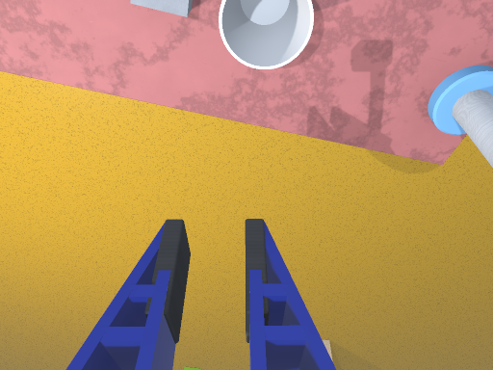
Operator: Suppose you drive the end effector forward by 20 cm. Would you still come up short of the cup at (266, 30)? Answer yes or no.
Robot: yes
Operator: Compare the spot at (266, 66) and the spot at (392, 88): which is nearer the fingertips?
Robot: the spot at (266, 66)
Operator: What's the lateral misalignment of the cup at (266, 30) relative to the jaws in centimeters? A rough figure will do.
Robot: 3 cm to the right
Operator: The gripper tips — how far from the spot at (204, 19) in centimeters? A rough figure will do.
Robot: approximately 34 cm
